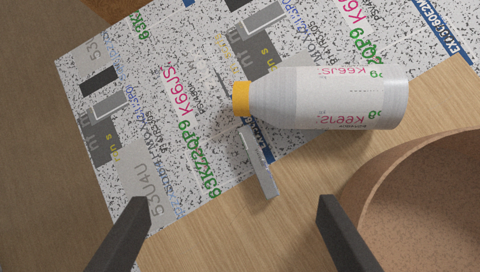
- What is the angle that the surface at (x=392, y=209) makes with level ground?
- 0 degrees
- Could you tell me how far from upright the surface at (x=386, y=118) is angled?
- 40 degrees
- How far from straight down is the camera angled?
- 11 degrees
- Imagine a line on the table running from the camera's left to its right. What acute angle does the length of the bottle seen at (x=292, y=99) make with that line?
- 2 degrees
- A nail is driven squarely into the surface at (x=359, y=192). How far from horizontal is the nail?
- 2 degrees
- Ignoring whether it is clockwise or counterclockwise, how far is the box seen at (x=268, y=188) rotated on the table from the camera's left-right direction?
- 67 degrees
